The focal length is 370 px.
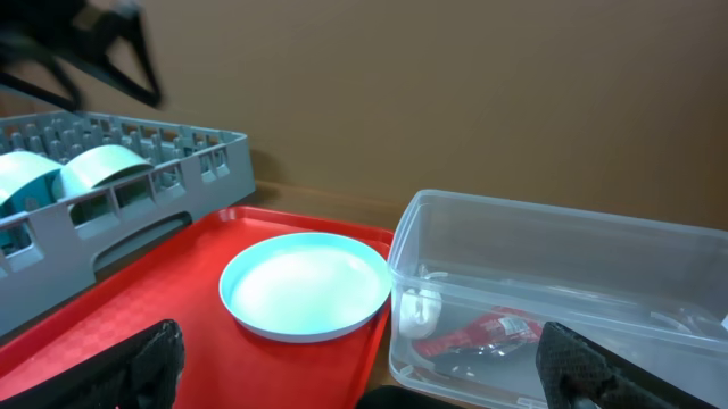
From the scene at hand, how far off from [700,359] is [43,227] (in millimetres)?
542

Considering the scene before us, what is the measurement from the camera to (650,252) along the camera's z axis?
1.231 feet

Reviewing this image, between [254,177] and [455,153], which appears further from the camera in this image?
[254,177]

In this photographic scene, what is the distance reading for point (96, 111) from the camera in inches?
31.39

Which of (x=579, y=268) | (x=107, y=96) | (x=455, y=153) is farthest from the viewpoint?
(x=107, y=96)

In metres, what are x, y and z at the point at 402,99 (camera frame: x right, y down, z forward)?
(0.065, -0.162, 0.574)

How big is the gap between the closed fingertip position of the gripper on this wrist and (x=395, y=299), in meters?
0.207

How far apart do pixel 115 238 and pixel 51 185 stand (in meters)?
0.086

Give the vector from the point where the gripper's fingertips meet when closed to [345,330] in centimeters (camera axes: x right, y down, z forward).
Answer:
(-1.4, 8.2, 24.4)

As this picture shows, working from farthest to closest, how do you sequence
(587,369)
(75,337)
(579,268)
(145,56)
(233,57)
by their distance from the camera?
(233,57), (579,268), (75,337), (145,56), (587,369)

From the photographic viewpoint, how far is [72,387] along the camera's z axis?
60 mm

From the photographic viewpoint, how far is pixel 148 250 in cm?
46.9

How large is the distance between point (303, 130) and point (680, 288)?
0.555 m

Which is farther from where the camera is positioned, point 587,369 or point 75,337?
point 75,337

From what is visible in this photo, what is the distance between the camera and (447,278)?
0.435m

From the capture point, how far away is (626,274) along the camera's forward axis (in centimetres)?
39.3

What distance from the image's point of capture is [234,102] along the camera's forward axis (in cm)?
67.3

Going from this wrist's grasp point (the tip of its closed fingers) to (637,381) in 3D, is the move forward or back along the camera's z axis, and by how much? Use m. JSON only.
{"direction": "back", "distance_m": 0.031}

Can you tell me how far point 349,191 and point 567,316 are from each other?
18.08 inches

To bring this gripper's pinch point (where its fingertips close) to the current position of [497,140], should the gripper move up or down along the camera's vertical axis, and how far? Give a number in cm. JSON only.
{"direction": "up", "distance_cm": 12.9}

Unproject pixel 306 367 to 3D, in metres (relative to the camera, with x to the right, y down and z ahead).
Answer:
(-0.046, 0.140, 0.314)

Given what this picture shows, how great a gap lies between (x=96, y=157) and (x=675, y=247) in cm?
63.1

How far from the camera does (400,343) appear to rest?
1.062 ft

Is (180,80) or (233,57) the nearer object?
(233,57)

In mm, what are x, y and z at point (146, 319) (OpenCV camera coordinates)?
(-209, 114, 357)

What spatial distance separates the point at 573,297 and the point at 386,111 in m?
0.366

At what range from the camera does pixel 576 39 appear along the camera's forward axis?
1.552 feet
